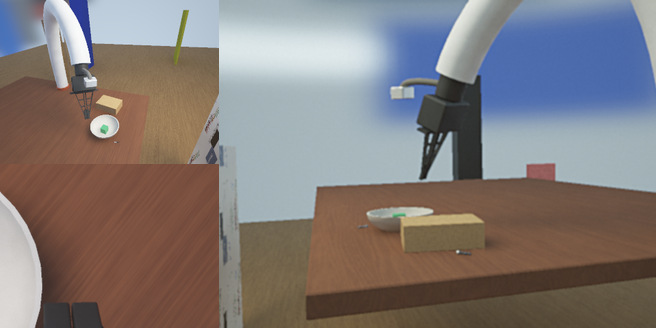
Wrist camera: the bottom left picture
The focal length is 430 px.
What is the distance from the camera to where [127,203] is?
0.884 ft

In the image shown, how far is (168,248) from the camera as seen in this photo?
0.276 metres

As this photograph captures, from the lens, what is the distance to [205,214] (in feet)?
0.926

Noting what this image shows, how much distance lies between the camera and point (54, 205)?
0.258 meters
